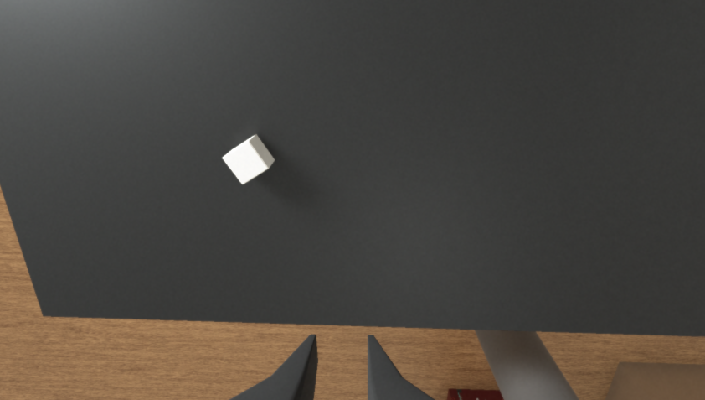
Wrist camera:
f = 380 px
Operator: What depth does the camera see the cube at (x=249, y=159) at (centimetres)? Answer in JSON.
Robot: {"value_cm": 33.2}
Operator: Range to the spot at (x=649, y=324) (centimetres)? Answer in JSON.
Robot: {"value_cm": 42.8}
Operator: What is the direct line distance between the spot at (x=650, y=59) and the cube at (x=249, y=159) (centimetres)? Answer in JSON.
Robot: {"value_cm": 35.4}
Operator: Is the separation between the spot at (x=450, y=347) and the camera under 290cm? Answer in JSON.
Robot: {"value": true}
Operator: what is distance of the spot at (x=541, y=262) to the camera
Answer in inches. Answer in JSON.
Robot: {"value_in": 15.8}
